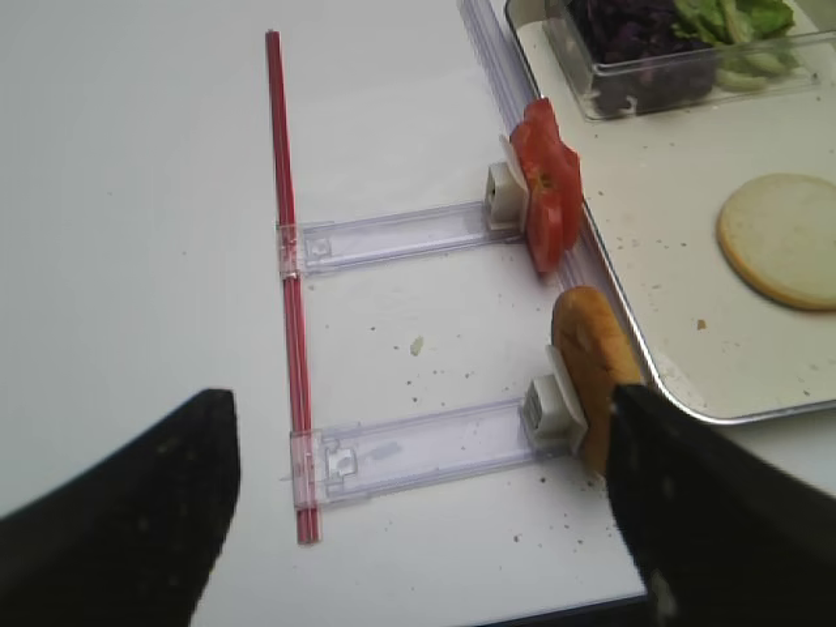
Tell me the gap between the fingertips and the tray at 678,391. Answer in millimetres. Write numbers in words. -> two hundred sixty-four millimetres
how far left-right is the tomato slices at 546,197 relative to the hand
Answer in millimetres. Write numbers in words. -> right: seventy-two millimetres
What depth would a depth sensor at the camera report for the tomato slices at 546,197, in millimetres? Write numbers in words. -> three hundred fifty-four millimetres
